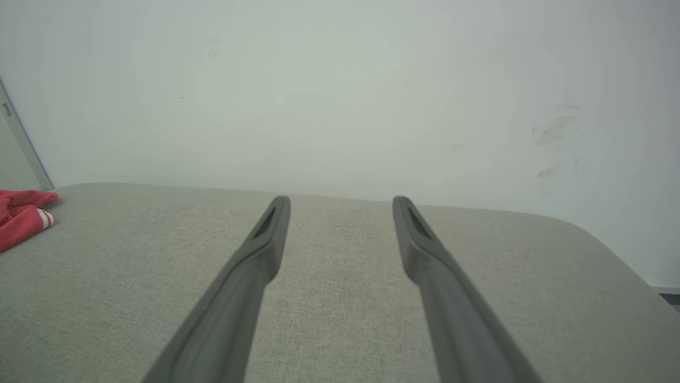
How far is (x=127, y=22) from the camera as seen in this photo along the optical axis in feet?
1.846

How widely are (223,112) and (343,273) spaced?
508 mm

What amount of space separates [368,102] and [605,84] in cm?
46.6

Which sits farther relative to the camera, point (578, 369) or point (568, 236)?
point (568, 236)

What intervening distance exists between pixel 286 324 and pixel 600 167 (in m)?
0.714

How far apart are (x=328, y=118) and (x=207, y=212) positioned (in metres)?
0.321

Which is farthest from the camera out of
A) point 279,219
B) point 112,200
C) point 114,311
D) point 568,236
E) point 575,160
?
point 575,160

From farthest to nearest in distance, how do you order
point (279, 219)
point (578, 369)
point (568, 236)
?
point (568, 236) > point (578, 369) > point (279, 219)

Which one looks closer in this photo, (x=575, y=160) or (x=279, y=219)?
(x=279, y=219)

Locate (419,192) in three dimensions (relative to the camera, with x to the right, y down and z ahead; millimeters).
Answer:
(200, 11, 635)

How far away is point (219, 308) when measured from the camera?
0.208ft

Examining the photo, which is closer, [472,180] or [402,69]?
[402,69]

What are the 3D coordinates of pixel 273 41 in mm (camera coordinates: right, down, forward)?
(-135, -305, 539)

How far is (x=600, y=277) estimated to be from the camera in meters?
0.313

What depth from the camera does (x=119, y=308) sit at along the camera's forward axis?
0.258m

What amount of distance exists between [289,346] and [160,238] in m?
0.257

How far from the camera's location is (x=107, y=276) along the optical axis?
29.6 cm

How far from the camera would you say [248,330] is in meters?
0.067

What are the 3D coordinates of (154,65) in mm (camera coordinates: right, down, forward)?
(-432, -287, 596)

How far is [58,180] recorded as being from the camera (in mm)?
807

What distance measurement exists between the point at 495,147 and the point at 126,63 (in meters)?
0.880

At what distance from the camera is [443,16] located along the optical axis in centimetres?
47.7

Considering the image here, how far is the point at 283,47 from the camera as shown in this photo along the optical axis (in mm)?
540
